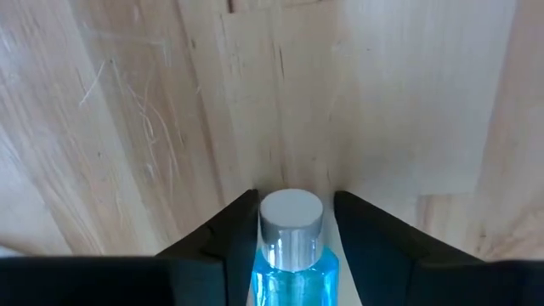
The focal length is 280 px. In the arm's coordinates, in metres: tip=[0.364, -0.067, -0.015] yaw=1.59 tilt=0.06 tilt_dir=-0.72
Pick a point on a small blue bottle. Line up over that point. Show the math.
Small blue bottle: at (293, 268)
Going straight down, the gripper lands at: (298, 201)
Offset right in the image ~ -0.002 m
Offset up in the image ~ -0.010 m
Image right, in the arm's axes = (cos(yaw), sin(yaw)) = (cos(1.59), sin(1.59)) = (-0.019, 1.000)
Image up, in the arm's axes = (-sin(yaw), cos(yaw)) = (-1.000, -0.019)
Move = offset right * image right + offset up * image up = -0.002 * (-0.019, 1.000) + (-0.010) * (-1.000, -0.019) = (0.010, -0.002) m
Target = tip + move = (0.364, -0.067) + (0.010, -0.002) = (0.374, -0.069) m
Distance to move = sqrt(0.010**2 + (-0.002)**2) = 0.010 m
Lined up before the move (within 0.02 m)? 0.010 < 0.02, so yes
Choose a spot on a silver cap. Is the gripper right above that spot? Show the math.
Silver cap: at (291, 220)
Going straight down, the gripper lands at: (298, 201)
Offset right in the image ~ -0.003 m
Offset up in the image ~ 0.007 m (measured in the arm's xy plane; from this camera angle, the point appears below the landing spot)
Image right, in the arm's axes = (cos(yaw), sin(yaw)) = (cos(1.59), sin(1.59)) = (-0.019, 1.000)
Image up, in the arm's axes = (-sin(yaw), cos(yaw)) = (-1.000, -0.019)
Move = offset right * image right + offset up * image up = -0.003 * (-0.019, 1.000) + 0.007 * (-1.000, -0.019) = (-0.007, -0.003) m
Target = tip + move = (0.364, -0.067) + (-0.007, -0.003) = (0.357, -0.070) m
Distance to move = sqrt((-0.007)**2 + (-0.003)**2) = 0.008 m
Lined up (within 0.02 m)? 0.008 < 0.02, so yes
